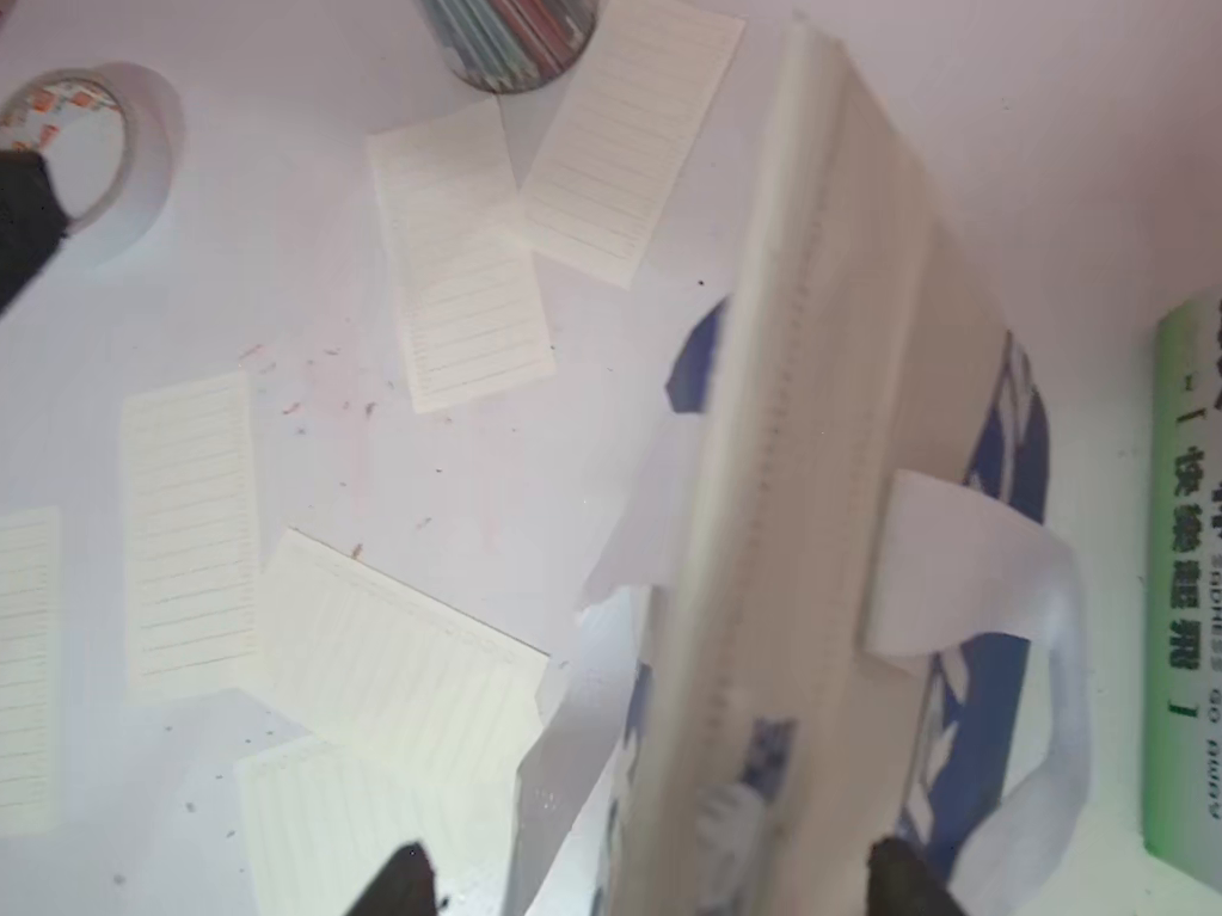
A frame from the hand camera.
Tell me the distance between the camera and the white receipt seen at (652, 68). (in centimetres)
Maybe 40.4 cm.
how long the white receipt seen at (652, 68) in real life
(in centimetres)
14.1 cm.
4 cm of clearance, enough for the white receipt seen at (652, 68)?
no
